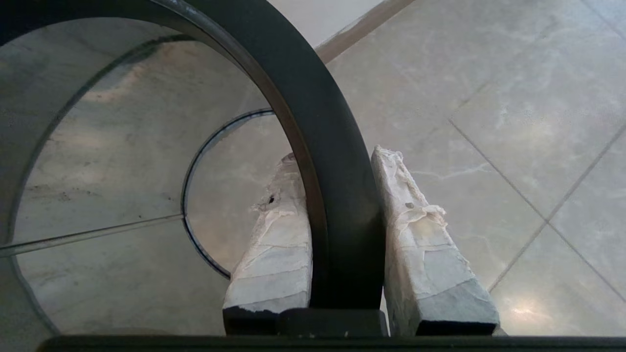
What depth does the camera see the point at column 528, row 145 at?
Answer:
78.7 centimetres
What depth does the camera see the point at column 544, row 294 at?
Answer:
68.0 centimetres
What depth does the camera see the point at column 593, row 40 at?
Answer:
92.8 centimetres
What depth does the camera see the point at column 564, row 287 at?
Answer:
69.1 centimetres
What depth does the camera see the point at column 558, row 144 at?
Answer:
80.1 centimetres
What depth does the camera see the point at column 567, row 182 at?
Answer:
77.0 centimetres
